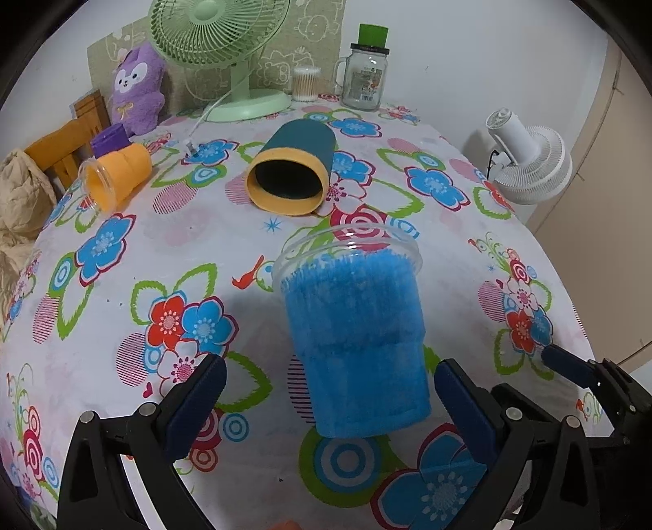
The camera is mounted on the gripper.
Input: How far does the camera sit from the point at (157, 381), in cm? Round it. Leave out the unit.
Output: 12
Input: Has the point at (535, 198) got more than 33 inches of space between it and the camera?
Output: No
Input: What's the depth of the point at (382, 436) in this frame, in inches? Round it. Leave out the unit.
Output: 5
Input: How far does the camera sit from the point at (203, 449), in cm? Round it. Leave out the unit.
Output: 10
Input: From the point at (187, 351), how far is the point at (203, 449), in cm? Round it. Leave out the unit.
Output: 6
